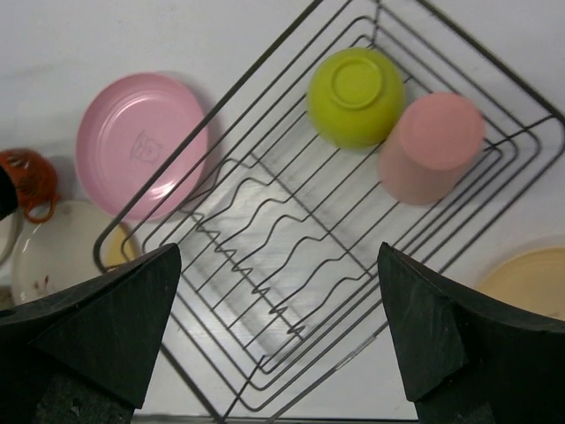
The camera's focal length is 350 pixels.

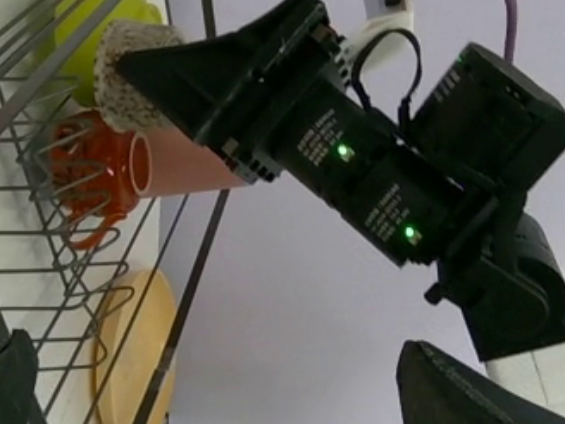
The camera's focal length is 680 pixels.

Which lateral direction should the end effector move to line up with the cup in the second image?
left
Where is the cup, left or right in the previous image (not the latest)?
left
